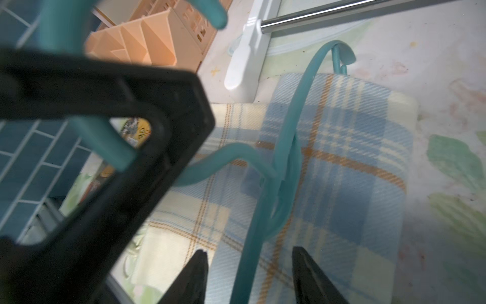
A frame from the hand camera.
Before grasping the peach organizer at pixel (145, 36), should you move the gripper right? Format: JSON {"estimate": false}
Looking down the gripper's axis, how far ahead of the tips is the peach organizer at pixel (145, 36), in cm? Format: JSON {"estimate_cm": 32.5}
